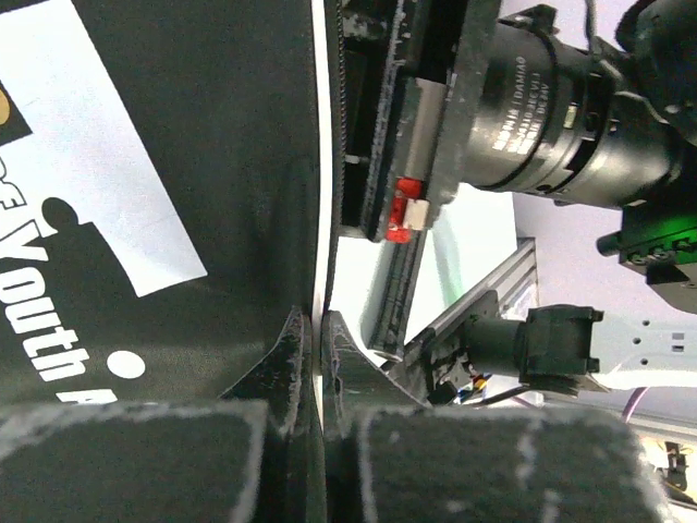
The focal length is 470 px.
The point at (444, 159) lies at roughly 14 centimetres from the camera.
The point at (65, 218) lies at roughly 15 centimetres from the camera.
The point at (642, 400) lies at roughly 81 centimetres from the camera.
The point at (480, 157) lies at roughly 16 centimetres from the camera.
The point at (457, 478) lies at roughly 3 centimetres from the camera.
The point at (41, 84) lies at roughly 13 centimetres from the camera.
